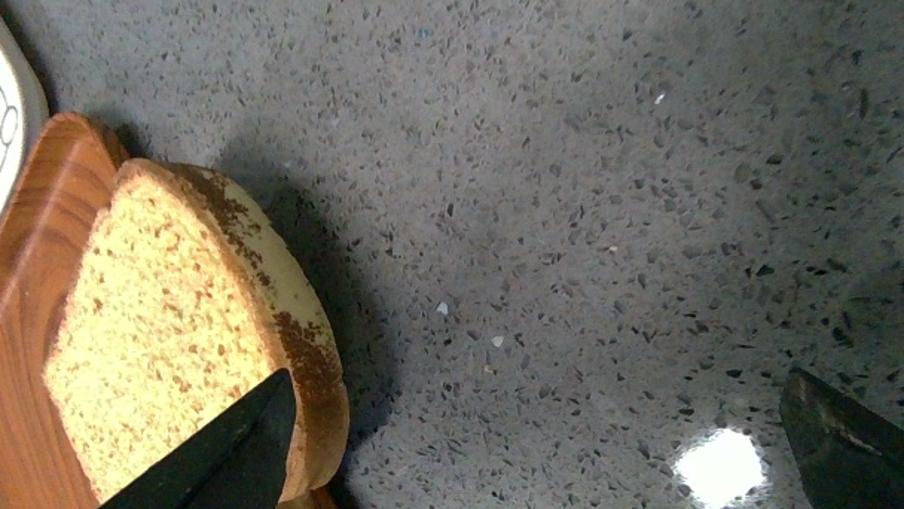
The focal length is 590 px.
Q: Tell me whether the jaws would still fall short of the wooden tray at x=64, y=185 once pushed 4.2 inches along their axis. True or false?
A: True.
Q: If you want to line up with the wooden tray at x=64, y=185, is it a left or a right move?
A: Left.
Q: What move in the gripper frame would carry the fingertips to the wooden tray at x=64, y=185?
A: Left by 7.2 inches, down by 1.2 inches, forward by 6.0 inches.
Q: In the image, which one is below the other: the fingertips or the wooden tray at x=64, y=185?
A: The fingertips.
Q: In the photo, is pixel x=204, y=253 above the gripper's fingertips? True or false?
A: True.
